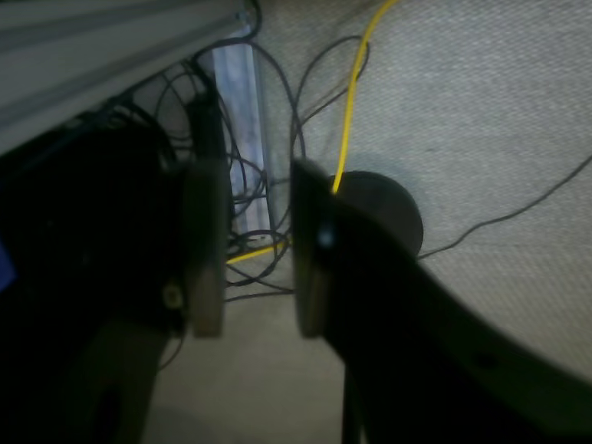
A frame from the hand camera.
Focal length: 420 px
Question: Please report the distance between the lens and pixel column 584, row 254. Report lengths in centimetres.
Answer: Around 72.2 centimetres

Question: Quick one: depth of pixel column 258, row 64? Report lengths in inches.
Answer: Around 24.2 inches

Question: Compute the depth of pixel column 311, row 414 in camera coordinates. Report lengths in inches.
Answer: Around 41.6 inches

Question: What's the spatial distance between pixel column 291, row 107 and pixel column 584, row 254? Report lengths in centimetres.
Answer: Around 52.8 centimetres

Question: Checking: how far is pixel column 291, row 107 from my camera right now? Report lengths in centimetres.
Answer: Around 65.7 centimetres

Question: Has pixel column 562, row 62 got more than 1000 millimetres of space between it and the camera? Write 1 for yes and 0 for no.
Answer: 0

